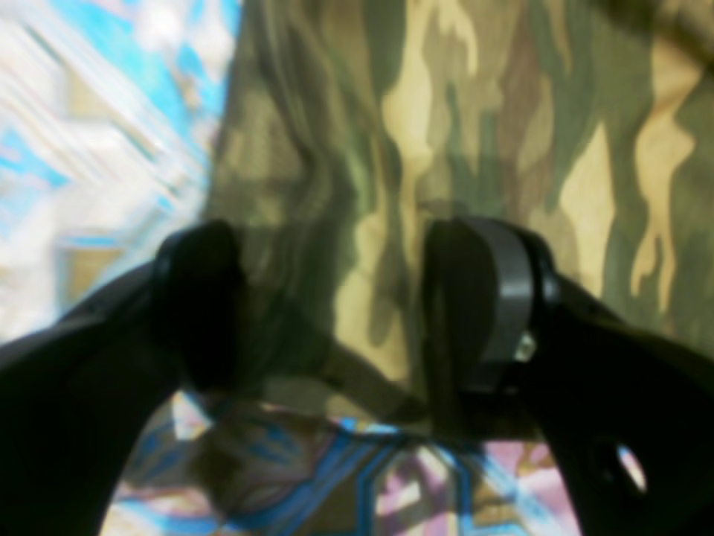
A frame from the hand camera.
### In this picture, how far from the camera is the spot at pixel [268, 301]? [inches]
4.3in.

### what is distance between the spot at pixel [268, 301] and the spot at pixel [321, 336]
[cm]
1.7cm.

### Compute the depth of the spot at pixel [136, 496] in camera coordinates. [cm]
12.2cm.

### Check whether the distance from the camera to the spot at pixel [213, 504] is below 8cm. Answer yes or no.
No.

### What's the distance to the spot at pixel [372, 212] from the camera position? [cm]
10.8cm.

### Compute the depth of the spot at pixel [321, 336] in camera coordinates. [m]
0.107m.

